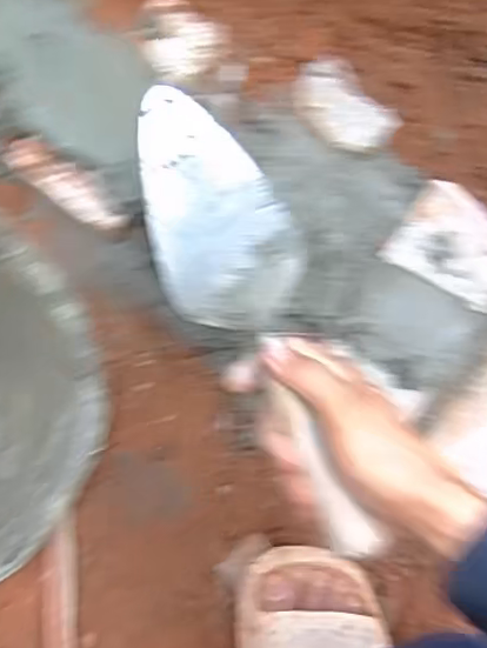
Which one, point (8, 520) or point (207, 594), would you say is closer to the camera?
point (8, 520)

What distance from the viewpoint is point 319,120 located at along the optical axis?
23.80 inches

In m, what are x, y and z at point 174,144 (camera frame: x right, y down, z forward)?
(-0.045, -0.119, 0.454)

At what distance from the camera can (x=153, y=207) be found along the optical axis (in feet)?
1.494

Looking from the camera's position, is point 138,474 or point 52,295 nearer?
point 52,295

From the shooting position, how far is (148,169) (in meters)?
0.456

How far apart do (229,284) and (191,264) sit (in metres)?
0.029

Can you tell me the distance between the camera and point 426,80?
616mm

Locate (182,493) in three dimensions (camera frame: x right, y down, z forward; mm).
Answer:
(-53, 148, 595)

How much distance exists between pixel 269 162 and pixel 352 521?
0.996ft

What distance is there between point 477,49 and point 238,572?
493 mm

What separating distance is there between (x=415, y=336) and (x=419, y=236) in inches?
3.68

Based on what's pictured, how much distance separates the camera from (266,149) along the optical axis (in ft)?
1.871

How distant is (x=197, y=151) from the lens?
0.454 m

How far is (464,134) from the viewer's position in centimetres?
62.2

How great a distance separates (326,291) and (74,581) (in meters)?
0.315

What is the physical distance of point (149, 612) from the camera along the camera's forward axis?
0.584 m

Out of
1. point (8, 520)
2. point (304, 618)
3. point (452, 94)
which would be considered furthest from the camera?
point (452, 94)

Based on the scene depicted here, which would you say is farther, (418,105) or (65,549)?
(418,105)

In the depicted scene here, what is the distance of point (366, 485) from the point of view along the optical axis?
0.380 meters

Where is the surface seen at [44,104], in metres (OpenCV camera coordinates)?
(-0.155, -0.171, 0.538)

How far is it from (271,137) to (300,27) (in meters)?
0.122

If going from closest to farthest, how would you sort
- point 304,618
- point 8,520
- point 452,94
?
point 8,520
point 304,618
point 452,94
